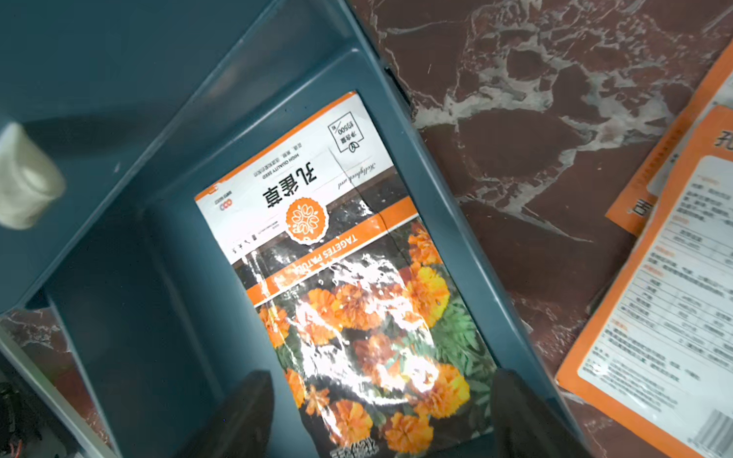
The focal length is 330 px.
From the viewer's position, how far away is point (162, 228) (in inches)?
8.31

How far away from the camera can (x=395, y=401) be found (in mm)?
180

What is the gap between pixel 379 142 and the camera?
16.7 cm

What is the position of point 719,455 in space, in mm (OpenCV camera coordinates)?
(195, 116, 185)

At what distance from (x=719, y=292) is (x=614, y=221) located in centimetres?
5.8

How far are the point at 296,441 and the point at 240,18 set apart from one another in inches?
7.91

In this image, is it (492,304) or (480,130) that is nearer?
(492,304)

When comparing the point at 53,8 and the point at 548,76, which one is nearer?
the point at 53,8

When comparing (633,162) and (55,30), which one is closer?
(55,30)

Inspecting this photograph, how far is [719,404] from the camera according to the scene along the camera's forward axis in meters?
0.183

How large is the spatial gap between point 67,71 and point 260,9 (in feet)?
0.175

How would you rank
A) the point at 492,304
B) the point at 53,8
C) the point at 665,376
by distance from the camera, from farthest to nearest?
the point at 665,376
the point at 492,304
the point at 53,8

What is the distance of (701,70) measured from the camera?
181mm

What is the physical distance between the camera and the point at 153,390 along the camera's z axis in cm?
18.2

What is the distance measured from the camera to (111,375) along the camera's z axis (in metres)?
0.168

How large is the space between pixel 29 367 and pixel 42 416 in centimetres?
5.6

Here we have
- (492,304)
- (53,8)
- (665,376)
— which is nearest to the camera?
(53,8)

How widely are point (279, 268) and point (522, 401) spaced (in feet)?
0.454

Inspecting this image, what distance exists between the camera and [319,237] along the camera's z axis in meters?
0.181

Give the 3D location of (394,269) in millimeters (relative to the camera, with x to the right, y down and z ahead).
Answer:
(15, 19, 172)

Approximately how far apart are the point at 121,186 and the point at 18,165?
0.042 m

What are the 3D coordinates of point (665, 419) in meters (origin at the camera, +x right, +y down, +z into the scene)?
(0.174, 0.103, 0.195)

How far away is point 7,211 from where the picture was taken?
8.6cm
